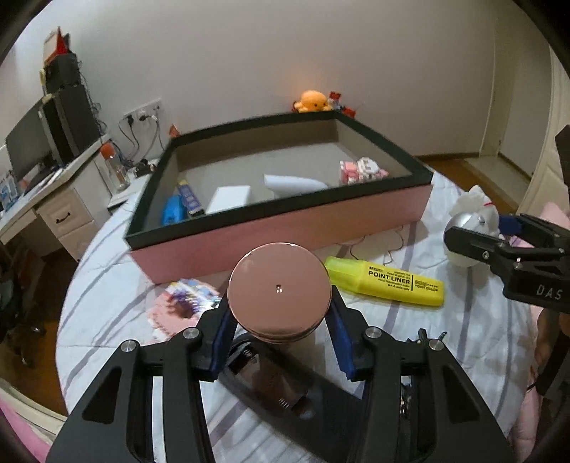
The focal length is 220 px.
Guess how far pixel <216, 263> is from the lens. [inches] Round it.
Roughly 7 in.
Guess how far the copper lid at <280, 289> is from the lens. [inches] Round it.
Roughly 4 in.
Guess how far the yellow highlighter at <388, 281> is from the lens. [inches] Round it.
Roughly 6 in.
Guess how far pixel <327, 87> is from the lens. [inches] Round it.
Roughly 44 in.
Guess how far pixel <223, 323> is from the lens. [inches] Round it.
Roughly 3 in.
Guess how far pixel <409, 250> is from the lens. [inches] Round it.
Roughly 7 in.
